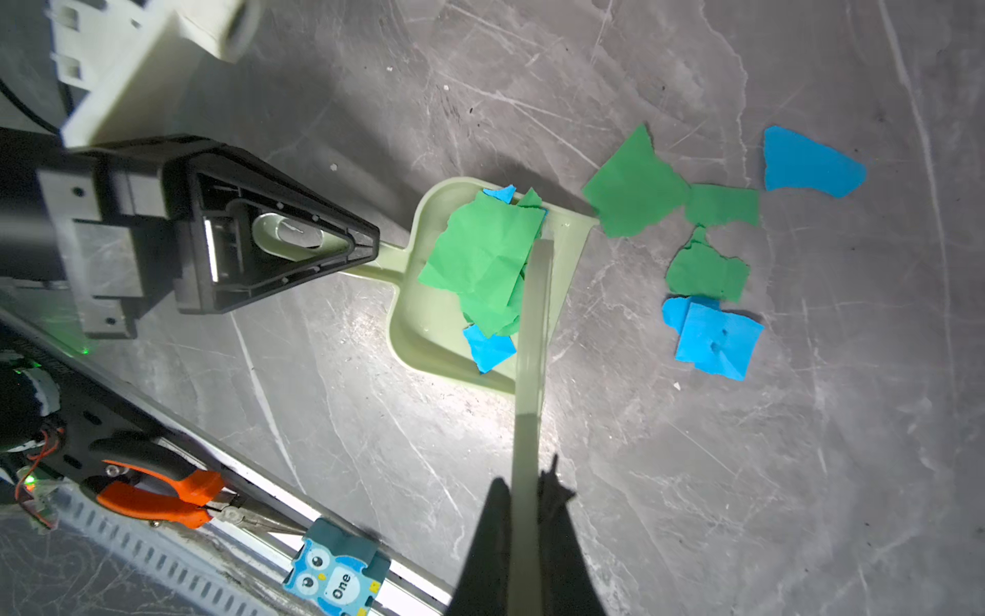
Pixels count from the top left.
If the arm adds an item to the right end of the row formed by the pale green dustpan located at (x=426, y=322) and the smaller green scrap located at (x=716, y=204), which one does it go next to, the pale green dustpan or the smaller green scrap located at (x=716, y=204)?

the smaller green scrap

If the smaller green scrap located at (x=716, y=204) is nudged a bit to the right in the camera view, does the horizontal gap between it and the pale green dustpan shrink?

no

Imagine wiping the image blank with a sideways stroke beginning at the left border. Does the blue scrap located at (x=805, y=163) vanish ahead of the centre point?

no

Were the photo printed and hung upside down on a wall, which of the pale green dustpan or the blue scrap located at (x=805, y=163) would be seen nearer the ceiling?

the pale green dustpan

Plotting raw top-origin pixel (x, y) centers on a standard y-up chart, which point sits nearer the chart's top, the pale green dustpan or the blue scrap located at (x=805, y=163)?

the pale green dustpan

